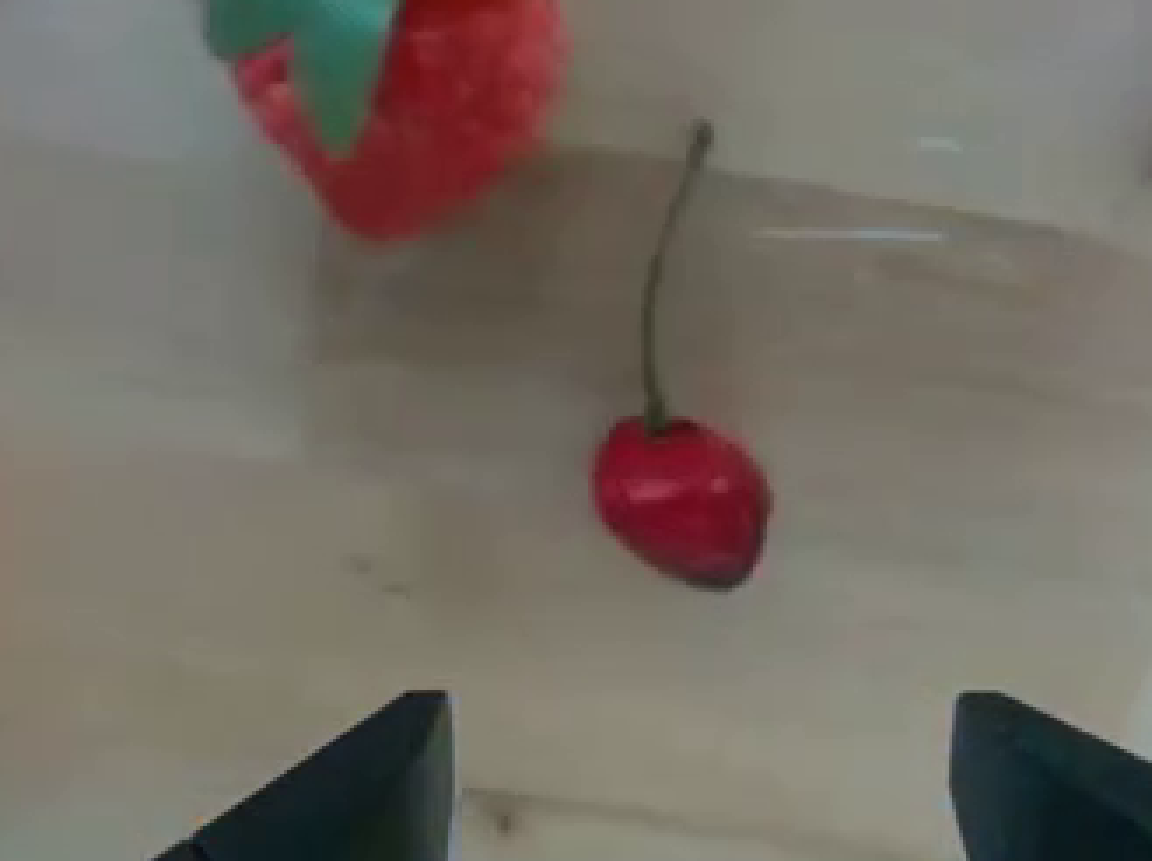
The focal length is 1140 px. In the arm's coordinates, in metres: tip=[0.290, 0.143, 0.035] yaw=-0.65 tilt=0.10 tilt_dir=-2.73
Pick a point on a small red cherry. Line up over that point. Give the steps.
Small red cherry: pixel (681, 491)
Spot straight below the gripper: (723, 572)
Gap right in the image ~ -0.005 m
Gap up in the image ~ 0.011 m
Image right, in the arm's axes = (cos(yaw), sin(yaw)) = (cos(-0.65), sin(-0.65)) = (0.796, -0.605)
Image up, in the arm's axes = (-sin(yaw), cos(yaw)) = (0.605, 0.796)
Move = gap right * image right + gap up * image up = -0.005 * (0.796, -0.605) + 0.011 * (0.605, 0.796) = (0.003, 0.012) m
Target = tip + move = (0.290, 0.143) + (0.003, 0.012) = (0.293, 0.155) m
Distance to move = sqrt(0.003**2 + 0.012**2) = 0.012 m
Already lined up (within 0.02 m)? 0.012 < 0.02, so yes
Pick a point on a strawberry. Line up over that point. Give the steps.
Strawberry: pixel (477, 43)
Spot straight below the gripper: (723, 572)
Gap right in the image ~ -0.024 m
Gap up in the image ~ 0.061 m
Image right, in the arm's axes = (cos(yaw), sin(yaw)) = (cos(-0.65), sin(-0.65)) = (0.796, -0.605)
Image up, in the arm's axes = (-sin(yaw), cos(yaw)) = (0.605, 0.796)
Move = gap right * image right + gap up * image up = -0.024 * (0.796, -0.605) + 0.061 * (0.605, 0.796) = (0.018, 0.063) m
Target = tip + move = (0.290, 0.143) + (0.018, 0.063) = (0.308, 0.206) m
Distance to move = sqrt(0.018**2 + 0.063**2) = 0.066 m
Already lined up (within 0.02 m)? 0.066 >= 0.02, so no
